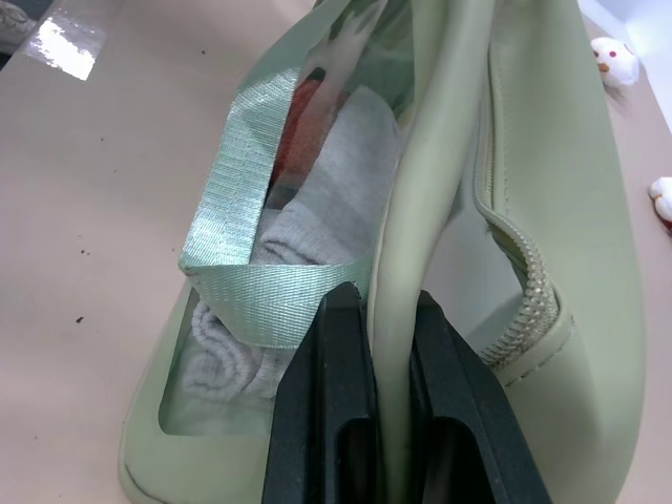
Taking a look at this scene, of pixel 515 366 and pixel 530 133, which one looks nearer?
pixel 515 366

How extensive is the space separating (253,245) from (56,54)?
6.50 inches

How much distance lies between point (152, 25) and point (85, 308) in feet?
0.58

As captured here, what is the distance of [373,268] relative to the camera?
7.8 cm

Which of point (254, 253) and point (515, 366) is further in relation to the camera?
point (254, 253)

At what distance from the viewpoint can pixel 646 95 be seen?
62.4 cm

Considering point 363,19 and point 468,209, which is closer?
point 468,209

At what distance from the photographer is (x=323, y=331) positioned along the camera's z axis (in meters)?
0.07

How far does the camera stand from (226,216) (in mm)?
125

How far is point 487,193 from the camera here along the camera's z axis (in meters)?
0.10

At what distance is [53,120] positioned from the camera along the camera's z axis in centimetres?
19.1

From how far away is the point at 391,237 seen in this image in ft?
0.25

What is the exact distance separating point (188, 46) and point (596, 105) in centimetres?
22.8

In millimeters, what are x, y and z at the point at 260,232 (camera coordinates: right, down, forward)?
(-24, -7, 140)

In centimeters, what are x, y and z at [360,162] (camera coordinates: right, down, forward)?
(1.1, -3.6, 16.3)

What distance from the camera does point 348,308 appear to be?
0.08 metres

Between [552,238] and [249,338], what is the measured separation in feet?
0.26

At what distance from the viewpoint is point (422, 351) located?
0.07m

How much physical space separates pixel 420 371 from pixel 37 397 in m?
0.15

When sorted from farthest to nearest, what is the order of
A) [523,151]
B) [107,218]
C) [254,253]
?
[107,218]
[254,253]
[523,151]

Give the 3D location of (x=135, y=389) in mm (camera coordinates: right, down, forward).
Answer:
(-76, 53, 159)

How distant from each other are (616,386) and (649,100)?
745 millimetres

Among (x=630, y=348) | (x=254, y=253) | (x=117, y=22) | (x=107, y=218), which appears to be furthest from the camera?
(x=117, y=22)
